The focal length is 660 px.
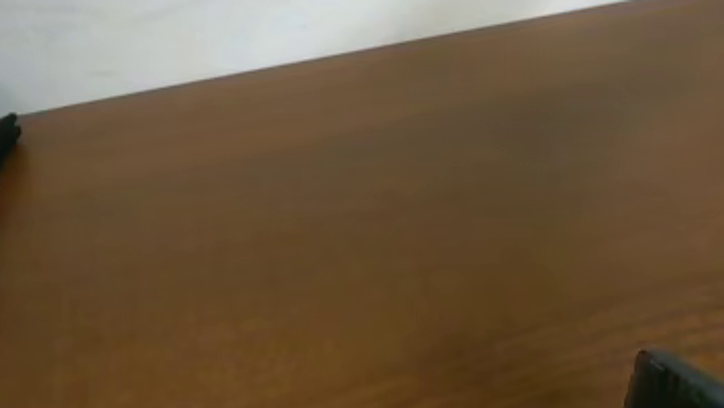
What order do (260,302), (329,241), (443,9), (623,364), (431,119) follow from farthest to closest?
(443,9)
(431,119)
(329,241)
(260,302)
(623,364)

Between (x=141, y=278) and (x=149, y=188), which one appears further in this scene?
(x=149, y=188)

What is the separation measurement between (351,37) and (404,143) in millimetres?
184

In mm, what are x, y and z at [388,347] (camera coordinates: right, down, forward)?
(12, 71, 337)

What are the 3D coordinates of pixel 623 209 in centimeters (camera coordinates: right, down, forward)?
(15.8, 0.2, 41.6)

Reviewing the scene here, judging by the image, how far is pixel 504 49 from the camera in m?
0.622

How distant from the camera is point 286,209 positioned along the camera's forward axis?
439 mm

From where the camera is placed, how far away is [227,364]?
0.333 metres

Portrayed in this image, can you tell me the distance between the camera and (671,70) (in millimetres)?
563

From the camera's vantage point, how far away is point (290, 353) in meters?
0.336

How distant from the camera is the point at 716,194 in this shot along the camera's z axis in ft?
1.385

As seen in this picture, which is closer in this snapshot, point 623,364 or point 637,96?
point 623,364

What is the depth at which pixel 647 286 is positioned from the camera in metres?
0.362

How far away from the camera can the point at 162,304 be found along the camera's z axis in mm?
370

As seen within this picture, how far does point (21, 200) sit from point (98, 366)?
0.629ft

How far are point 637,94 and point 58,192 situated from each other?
0.451 metres

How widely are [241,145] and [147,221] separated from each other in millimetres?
105

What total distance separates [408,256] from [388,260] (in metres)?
0.012

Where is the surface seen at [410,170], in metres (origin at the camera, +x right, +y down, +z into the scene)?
(0.033, -0.024, 0.466)

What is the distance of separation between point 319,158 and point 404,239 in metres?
0.113

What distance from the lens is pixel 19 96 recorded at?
0.570m

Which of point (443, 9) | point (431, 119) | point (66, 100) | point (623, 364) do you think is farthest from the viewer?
point (443, 9)
